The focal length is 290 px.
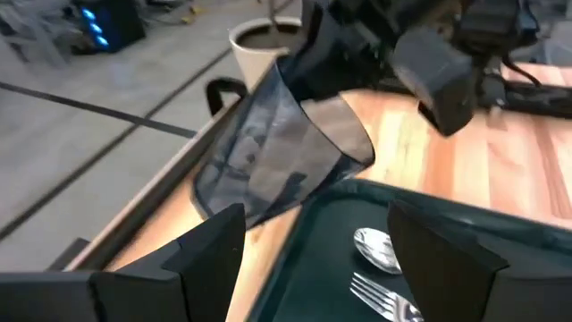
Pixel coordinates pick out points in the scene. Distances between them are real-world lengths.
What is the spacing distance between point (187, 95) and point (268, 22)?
199.4 cm

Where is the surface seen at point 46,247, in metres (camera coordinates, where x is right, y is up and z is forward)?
(-1.148, -0.393, 1.355)

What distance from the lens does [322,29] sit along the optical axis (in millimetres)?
178

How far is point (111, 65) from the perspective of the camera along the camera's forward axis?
2.795 m

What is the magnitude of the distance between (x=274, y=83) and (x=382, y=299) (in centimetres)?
24.4

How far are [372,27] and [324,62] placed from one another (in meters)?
0.033

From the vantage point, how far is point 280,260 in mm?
307

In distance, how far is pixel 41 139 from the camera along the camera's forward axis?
78.30 inches

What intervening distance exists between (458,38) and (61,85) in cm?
317.4

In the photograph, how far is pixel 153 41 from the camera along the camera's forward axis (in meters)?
3.150

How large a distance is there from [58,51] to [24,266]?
2.631 metres

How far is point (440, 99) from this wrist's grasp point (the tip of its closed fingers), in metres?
0.076

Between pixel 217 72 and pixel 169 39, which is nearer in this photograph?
pixel 217 72

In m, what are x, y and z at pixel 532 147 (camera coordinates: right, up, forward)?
(0.360, 0.025, 0.424)

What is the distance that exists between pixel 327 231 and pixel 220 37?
10.491ft

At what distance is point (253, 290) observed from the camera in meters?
0.308

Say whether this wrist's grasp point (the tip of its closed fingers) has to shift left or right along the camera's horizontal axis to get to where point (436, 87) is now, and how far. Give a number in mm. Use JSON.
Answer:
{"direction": "right", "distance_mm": 53}

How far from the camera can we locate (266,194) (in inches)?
7.06

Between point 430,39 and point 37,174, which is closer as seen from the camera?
point 430,39

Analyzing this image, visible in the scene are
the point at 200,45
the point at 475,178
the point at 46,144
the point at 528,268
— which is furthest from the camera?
the point at 200,45

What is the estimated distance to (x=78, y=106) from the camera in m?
2.275

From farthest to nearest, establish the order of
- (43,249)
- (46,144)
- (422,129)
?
(46,144), (43,249), (422,129)

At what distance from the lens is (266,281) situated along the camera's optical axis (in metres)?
0.294

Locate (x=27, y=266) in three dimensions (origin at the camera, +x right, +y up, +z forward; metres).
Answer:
(-1.173, -0.461, 1.287)

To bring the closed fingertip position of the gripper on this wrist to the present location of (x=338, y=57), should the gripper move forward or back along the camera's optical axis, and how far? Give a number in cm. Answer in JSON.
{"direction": "forward", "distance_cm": 6.9}

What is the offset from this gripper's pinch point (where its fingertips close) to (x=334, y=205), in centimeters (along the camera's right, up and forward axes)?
(5.0, -3.4, 26.6)
